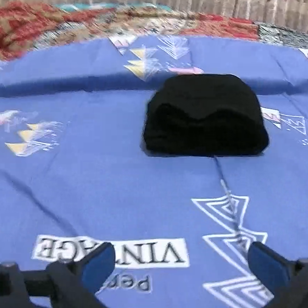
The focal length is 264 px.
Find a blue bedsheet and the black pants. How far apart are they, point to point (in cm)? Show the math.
Blue bedsheet: at (301, 190), depth: about 36.9 cm
Black pants: at (204, 117), depth: about 39.2 cm
Gap in the image plane: about 18.4 cm
Depth gap = 39.2 - 36.9 = 2.3 cm
Straight-line distance = sqrt(gap in the image plane^2 + depth gap^2) = sqrt(18.4^2 + 2.3^2) = 18.5 cm
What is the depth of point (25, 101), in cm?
55.4
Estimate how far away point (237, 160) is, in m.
0.42
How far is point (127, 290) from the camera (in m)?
0.24
